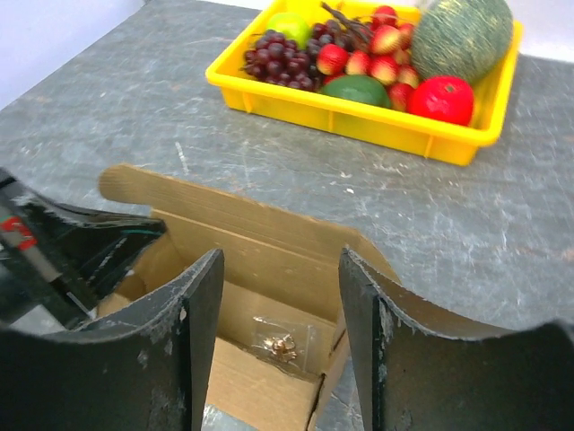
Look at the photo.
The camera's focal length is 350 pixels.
Would shifting the gripper to the left, as the camera sees it, shrink its sideways misalignment with the red fruit seen at <443, 98>?
Answer:
No
To push the red fruit seen at <443, 98> aside, should the gripper travel along the left or right part of the frame?
Answer:
Right
